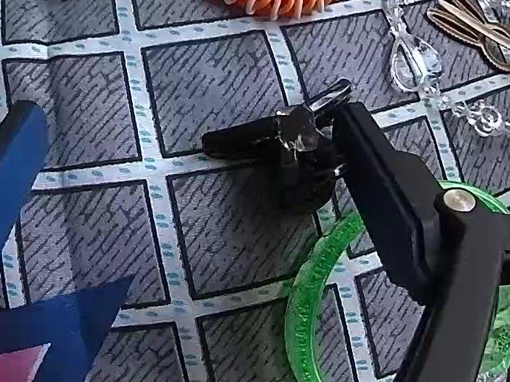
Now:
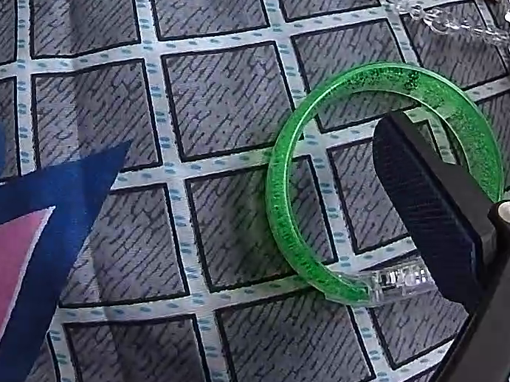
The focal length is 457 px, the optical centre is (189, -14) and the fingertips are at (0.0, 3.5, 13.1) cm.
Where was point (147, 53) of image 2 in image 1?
[150, 173]
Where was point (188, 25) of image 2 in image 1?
[198, 135]
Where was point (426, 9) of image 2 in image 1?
[468, 103]
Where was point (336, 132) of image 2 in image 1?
[365, 256]
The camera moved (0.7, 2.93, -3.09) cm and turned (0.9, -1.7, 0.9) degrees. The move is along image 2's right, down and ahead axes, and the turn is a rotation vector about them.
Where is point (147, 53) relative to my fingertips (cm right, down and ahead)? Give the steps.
Match in image 1: (150, 173)
Lens distortion: large, but it has little effect on this depth
With the camera's turn undone = (150, 173) rotated by (-0.9, 1.7, -0.9) degrees = (166, 182)
Shift in y = 182 - 53 = 129 px
Pixels from centre = 182 - (-14) = 196 px
Depth = (focal length * move down - pixels from centre * move ahead) / shift = (457 * 2.93 - 196 * (-3.09)) / 129 = (1339.01 - (-605.64)) / 129 = 1944.65 / 129 = 15.1 cm
Right of the camera = (x - centre x) * depth / focal length = (147 - 189) * 15.1 / 457 = -1.4 cm
Down from the camera = (y - centre y) * depth / focal length = (53 - (-14)) * 15.1 / 457 = 2.2 cm
Offset = (right, down, depth) - fingertips = (-1.4, 2.2, 15.1) - (0.0, 3.5, 13.1) = (-1.4, -1.3, 2.0) cm
Between the fingers? no
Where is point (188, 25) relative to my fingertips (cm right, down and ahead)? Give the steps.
Match in image 1: (198, 135)
Lens distortion: small
With the camera's turn undone = (198, 135) rotated by (-0.9, 1.7, -0.9) degrees = (214, 143)
Shift in y = 143 - 25 = 118 px
Pixels from centre = 143 - (-14) = 157 px
Depth = (focal length * move down - pixels from centre * move ahead) / shift = (457 * 2.93 - 157 * (-3.09)) / 118 = (1339.01 - (-485.13)) / 118 = 1824.14 / 118 = 15.5 cm
Right of the camera = (x - centre x) * depth / focal length = (188 - 189) * 15.5 / 457 = 0.0 cm
Down from the camera = (y - centre y) * depth / focal length = (25 - (-14)) * 15.5 / 457 = 1.3 cm
Offset = (right, down, depth) - fingertips = (0.0, 1.3, 15.5) - (0.0, 3.5, 13.1) = (0.0, -2.2, 2.4) cm
Between the fingers? no
